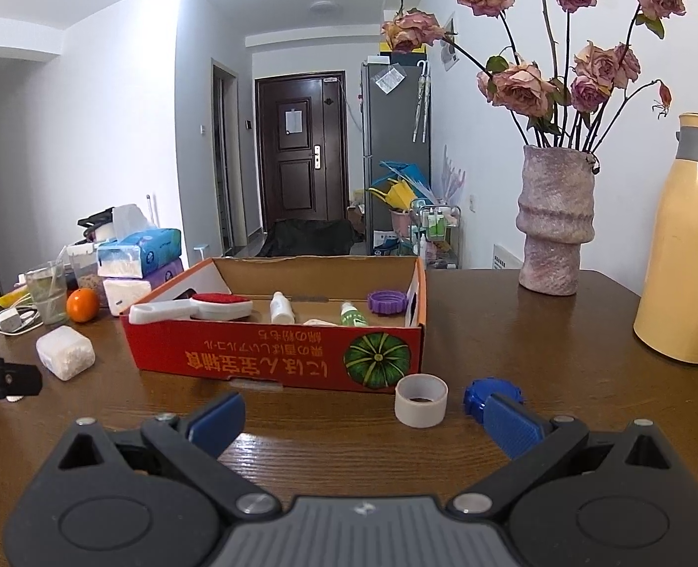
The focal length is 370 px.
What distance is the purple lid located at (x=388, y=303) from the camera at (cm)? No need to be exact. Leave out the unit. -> 48
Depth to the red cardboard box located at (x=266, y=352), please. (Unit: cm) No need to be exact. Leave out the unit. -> 34
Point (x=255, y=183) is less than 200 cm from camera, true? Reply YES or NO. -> NO
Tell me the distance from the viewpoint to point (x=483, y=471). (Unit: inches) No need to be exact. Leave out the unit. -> 9
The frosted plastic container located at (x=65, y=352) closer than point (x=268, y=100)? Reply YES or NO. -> YES
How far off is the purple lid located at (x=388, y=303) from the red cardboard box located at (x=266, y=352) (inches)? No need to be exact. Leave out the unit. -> 8
